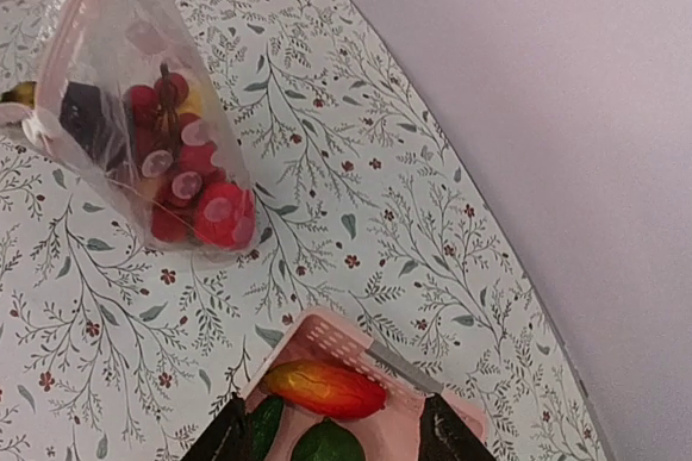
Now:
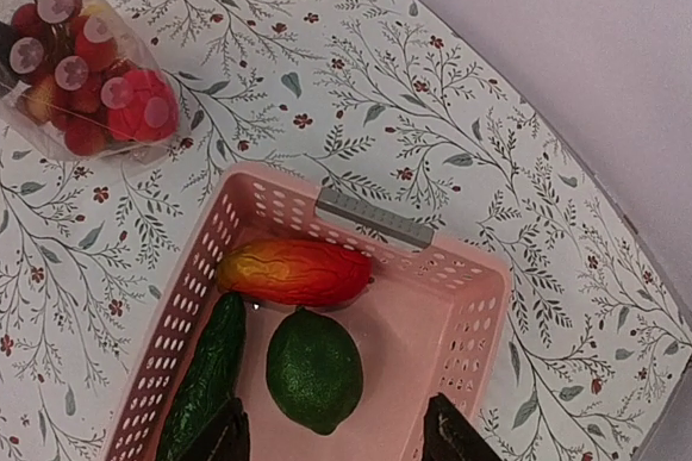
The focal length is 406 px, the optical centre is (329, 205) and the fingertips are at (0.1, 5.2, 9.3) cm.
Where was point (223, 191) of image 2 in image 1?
[300, 325]
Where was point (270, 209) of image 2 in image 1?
[322, 339]
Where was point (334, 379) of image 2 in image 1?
out of view
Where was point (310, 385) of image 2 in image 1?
out of view
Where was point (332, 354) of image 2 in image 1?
out of view
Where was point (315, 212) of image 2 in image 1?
[359, 353]
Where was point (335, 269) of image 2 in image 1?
[362, 397]
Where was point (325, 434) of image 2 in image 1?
out of view
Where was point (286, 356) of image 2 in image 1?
[316, 456]
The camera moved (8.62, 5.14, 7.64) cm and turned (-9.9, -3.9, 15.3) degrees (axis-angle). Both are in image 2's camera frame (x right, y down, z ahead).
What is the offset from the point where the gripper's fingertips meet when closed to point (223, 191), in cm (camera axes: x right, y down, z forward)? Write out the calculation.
Same point in image 1: (300, 325)
Lens distortion: small
With the camera's turn undone = (300, 325) rotated by (9.9, 3.9, -15.3) degrees = (350, 252)
Disparity in x = 350 - 223 = 127 px
Pixels from centre = 350 - 329 = 21 px
Depth = (focal length * move right - pixels from centre * move ahead) / disparity = (406 * 8.62 - 21 * 7.64) / 127 = (3499.72 - 160.44) / 127 = 3339.28 / 127 = 26.3 cm
Right of the camera: about -7.0 cm
Down from the camera: about -1.0 cm
From the fingertips = (right, down, depth) - fingertips = (-7.0, -1.0, 26.3) - (0.1, 5.2, 9.3) = (-7.1, -6.2, 17.0) cm
Would closing now pinch that exact spot? no
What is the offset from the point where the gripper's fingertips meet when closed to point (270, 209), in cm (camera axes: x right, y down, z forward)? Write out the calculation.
Same point in image 1: (322, 339)
Lens distortion: small
With the camera's turn undone = (322, 339) rotated by (9.9, 3.9, -15.3) degrees = (374, 259)
Disparity in x = 374 - 270 = 104 px
Pixels from centre = 374 - 329 = 45 px
Depth = (focal length * move right - pixels from centre * move ahead) / disparity = (406 * 8.62 - 45 * 7.64) / 104 = (3499.72 - 343.8) / 104 = 3155.92 / 104 = 30.3 cm
Right of the camera = (x - centre x) * depth / focal length = (270 - 329) * 30.3 / 406 = -4.4 cm
Down from the camera = (y - centre y) * depth / focal length = (209 - 205) * 30.3 / 406 = 0.3 cm
From the fingertips = (right, down, depth) - fingertips = (-4.4, 0.3, 30.3) - (0.1, 5.2, 9.3) = (-4.5, -4.9, 21.0) cm
Would closing now pinch that exact spot? no
